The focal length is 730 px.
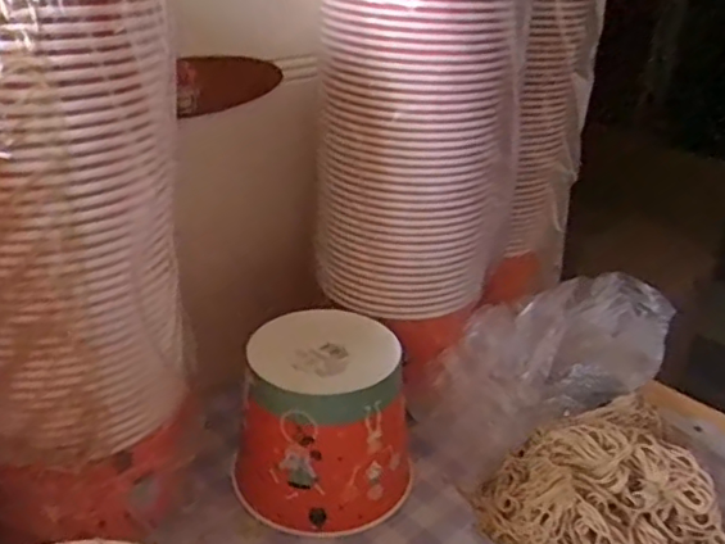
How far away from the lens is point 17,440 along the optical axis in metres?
0.47

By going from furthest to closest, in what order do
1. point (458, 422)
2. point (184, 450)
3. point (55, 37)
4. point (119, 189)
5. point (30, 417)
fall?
point (458, 422), point (184, 450), point (30, 417), point (119, 189), point (55, 37)

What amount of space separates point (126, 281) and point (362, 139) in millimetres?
258

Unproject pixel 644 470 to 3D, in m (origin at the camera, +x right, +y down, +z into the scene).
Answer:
(0.240, 0.168, 0.612)

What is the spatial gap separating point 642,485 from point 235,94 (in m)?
0.48

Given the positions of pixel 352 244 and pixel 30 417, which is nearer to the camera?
pixel 30 417

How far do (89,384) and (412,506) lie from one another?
12.60 inches

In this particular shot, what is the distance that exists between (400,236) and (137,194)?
285 mm

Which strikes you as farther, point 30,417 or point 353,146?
point 353,146

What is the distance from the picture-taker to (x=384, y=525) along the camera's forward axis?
2.059 ft

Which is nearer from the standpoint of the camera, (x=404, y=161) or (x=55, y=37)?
(x=55, y=37)

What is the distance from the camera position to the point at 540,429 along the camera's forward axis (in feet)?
2.27

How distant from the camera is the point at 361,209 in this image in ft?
2.15

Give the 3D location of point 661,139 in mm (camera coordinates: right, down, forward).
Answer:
(346, -154, 834)

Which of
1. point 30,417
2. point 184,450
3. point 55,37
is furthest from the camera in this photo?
point 184,450

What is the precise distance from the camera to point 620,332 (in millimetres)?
801

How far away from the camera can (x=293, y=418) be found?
0.58 meters

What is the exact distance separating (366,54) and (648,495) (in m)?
0.43

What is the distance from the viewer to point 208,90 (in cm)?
63.0

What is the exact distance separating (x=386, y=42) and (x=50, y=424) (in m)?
0.37

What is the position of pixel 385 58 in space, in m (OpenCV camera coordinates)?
(0.019, -0.172, 0.586)

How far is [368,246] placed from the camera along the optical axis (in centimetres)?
67.3

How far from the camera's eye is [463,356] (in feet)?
2.25
